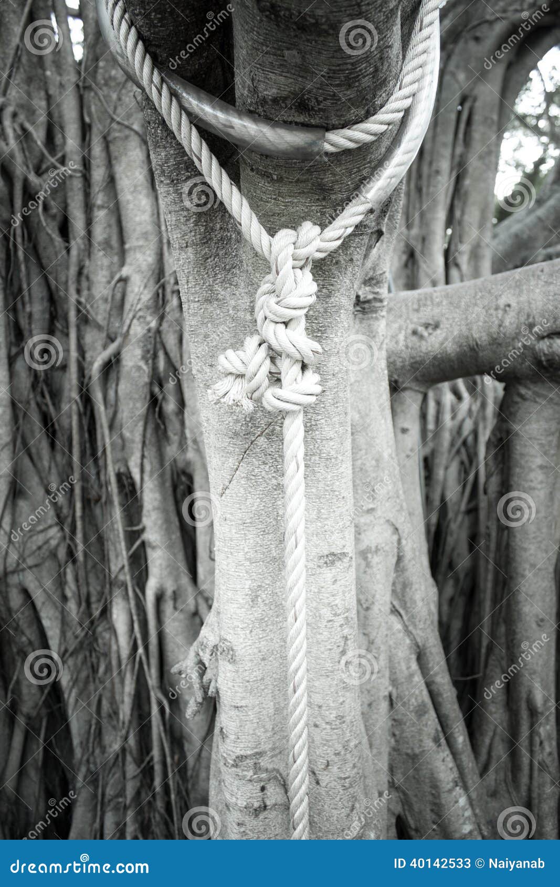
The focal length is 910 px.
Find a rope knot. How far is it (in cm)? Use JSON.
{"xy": [278, 334], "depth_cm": 92.4}
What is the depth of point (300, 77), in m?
0.85
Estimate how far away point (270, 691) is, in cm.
124.3
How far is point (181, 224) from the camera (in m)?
1.08
